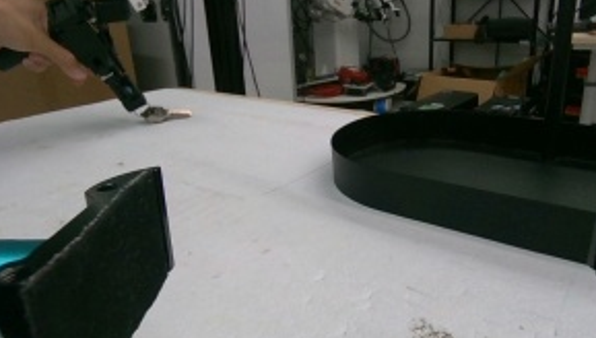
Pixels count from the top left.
Which of these two is further from the camera: the keys @ (x=166, y=112), the point at (x=366, y=291)?
(a) the keys @ (x=166, y=112) (b) the point at (x=366, y=291)
a
Along the viewing direction, how far away is the point at (x=215, y=21)?
(a) 16.6 inches (b) 32.0 inches (c) 61.7 inches
c
Compute the norm of the vector from the keys @ (x=166, y=112) to the point at (x=366, y=291).
(a) 160.3 inches (b) 76.2 inches (c) 36.3 inches (d) 17.2 inches
d
How far from the camera would you say the point at (x=584, y=42) is?
(a) 25.6 inches (b) 80.2 inches (c) 142.2 inches (d) 45.3 inches
d
Along the viewing direction, how far away is the point at (x=502, y=326)?
(a) 7.2 inches (b) 13.2 inches (c) 2.2 inches (d) 4.0 inches
a
